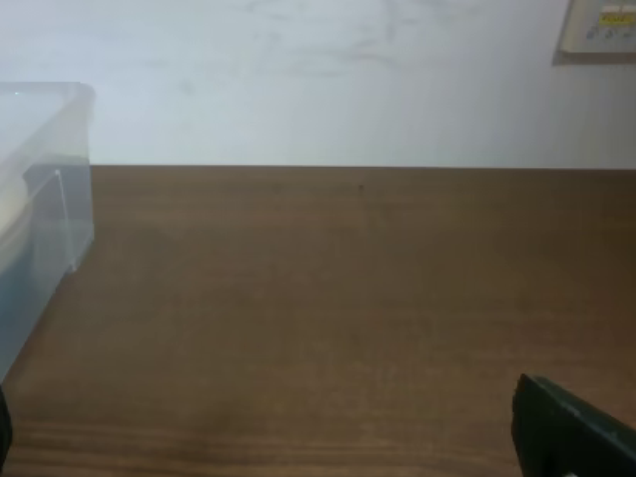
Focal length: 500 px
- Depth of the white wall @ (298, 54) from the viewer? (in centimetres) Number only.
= 56.3
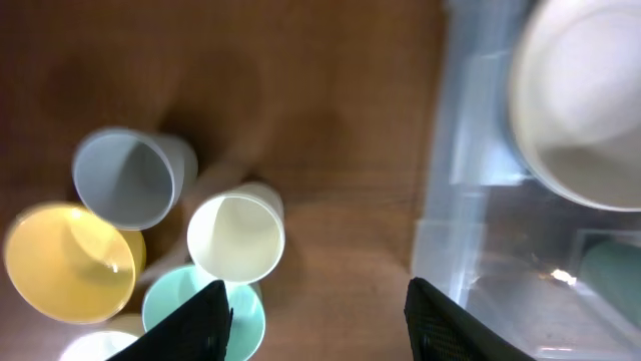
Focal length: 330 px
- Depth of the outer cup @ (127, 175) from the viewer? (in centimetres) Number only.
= 29.1
